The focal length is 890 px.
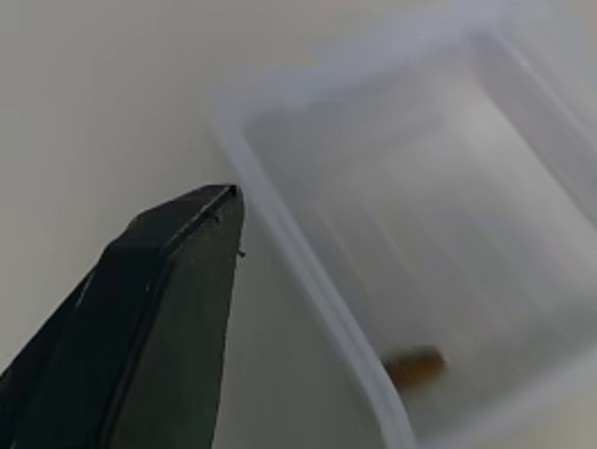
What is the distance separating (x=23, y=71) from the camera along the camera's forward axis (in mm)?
303

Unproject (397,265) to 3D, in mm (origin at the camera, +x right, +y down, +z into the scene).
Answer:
(29, 12, 259)

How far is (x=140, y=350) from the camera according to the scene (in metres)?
0.092

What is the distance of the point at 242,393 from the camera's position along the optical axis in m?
0.241

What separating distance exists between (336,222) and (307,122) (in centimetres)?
3.8

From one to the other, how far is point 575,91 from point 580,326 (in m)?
0.077

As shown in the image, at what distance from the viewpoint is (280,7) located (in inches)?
12.41

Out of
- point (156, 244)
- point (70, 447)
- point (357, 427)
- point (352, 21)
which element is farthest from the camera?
point (352, 21)

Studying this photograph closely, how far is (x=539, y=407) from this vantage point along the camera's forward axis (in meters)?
0.235

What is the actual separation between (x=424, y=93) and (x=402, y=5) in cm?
4.1

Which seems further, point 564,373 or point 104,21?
point 104,21

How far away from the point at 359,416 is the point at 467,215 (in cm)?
7.1

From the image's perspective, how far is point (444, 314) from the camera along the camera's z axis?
0.819 ft

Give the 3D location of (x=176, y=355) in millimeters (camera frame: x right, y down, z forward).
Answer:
(-13, 14, 101)

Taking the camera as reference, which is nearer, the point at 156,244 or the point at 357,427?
the point at 156,244

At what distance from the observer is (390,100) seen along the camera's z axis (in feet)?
0.950

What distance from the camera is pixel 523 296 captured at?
251 millimetres

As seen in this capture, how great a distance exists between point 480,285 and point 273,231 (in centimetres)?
6.1

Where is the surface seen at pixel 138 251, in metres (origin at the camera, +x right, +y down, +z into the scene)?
(-0.018, 0.003, 0.105)

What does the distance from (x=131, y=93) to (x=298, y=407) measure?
120mm

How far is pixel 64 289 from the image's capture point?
0.259 meters

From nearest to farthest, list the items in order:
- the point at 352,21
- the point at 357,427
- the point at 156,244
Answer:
1. the point at 156,244
2. the point at 357,427
3. the point at 352,21
